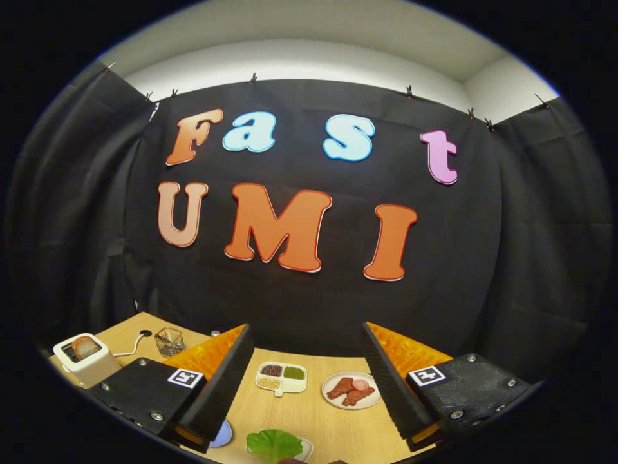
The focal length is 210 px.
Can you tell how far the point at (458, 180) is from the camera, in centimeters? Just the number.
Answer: 61.3
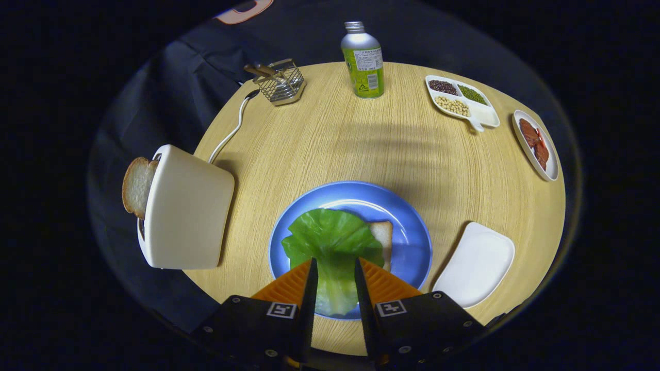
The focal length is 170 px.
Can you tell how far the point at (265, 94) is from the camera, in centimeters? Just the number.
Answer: 29.5
